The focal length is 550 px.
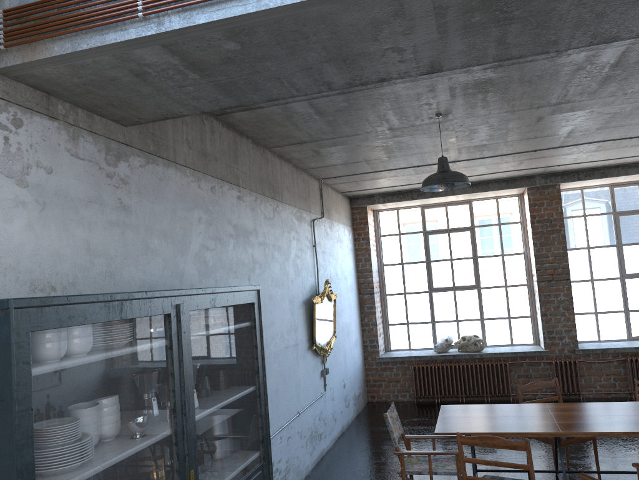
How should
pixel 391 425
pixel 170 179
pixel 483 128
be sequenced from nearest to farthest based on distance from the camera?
pixel 170 179
pixel 391 425
pixel 483 128

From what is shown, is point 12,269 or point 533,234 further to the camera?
point 533,234

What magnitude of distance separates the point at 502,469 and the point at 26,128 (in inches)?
235

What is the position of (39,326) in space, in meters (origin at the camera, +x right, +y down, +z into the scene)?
(-1.05, 0.32, 2.08)

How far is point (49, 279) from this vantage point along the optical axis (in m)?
2.95

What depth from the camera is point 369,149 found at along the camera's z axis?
6.94 meters

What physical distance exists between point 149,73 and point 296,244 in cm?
438

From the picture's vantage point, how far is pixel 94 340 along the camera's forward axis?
2.40 m

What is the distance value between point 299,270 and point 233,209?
79.4 inches

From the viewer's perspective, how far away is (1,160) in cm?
272

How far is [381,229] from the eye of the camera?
1136 centimetres

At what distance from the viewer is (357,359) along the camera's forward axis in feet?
32.8

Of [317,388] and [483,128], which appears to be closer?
[483,128]

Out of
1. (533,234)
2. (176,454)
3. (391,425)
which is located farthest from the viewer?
(533,234)

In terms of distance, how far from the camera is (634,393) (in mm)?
9137

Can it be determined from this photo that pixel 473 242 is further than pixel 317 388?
Yes

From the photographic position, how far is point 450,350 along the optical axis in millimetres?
10493

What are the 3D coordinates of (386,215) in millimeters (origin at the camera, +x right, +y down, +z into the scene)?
(1375, -493, 11344)

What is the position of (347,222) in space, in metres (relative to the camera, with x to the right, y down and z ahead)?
(0.51, -0.33, 10.25)

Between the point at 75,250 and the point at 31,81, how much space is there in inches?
36.6

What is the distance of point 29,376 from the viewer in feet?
6.59

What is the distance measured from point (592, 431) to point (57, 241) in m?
4.26

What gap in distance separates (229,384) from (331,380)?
15.4 feet
